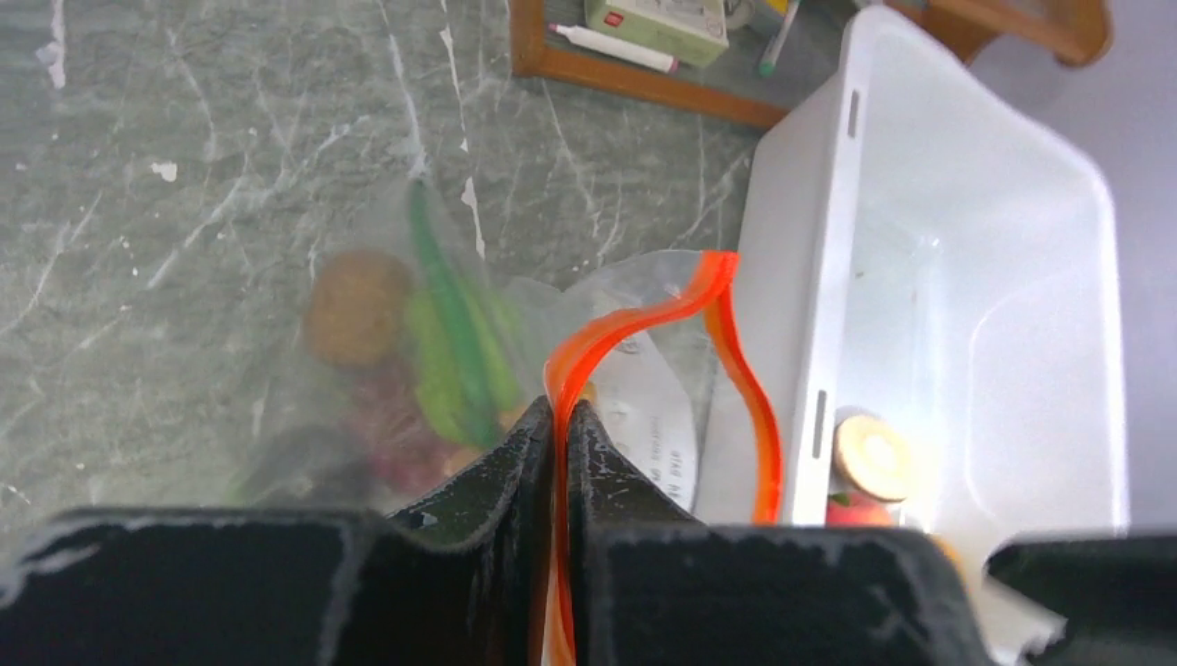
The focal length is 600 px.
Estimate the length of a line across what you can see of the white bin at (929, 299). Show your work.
True size ~ 35.3 cm
Edges: (748, 197), (1125, 477)
Apparent size = sqrt((1125 - 748)**2 + (477 - 197)**2) = 470 px
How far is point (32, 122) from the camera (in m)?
0.317
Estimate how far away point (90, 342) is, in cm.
31.1
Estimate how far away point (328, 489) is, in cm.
34.4
